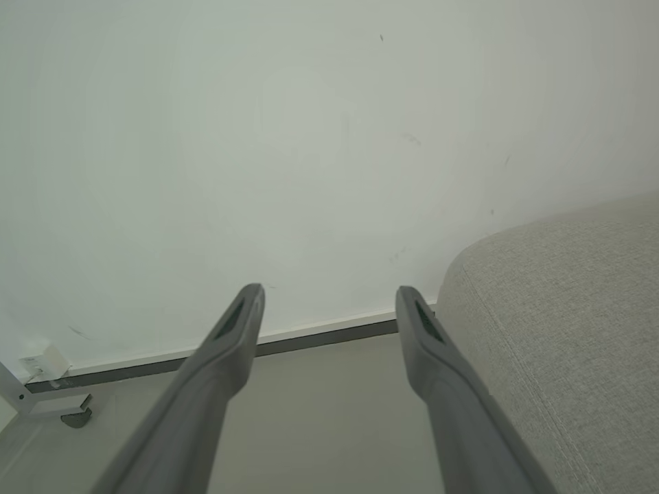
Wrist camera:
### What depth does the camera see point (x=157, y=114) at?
615 millimetres

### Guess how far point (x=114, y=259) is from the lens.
754 millimetres

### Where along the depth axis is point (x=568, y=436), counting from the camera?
205 millimetres

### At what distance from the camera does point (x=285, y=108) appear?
598 millimetres

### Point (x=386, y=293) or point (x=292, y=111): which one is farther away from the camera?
point (x=386, y=293)

